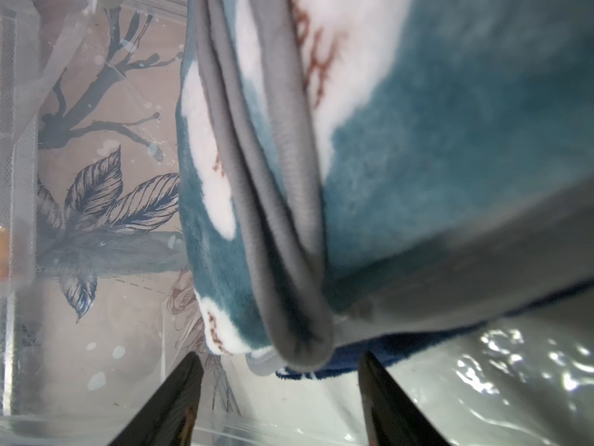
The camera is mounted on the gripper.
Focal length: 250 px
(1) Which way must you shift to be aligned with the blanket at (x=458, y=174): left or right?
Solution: right
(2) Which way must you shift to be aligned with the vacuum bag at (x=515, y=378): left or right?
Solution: right
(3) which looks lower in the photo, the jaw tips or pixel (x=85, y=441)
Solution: pixel (x=85, y=441)
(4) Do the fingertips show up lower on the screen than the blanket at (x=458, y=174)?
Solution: yes
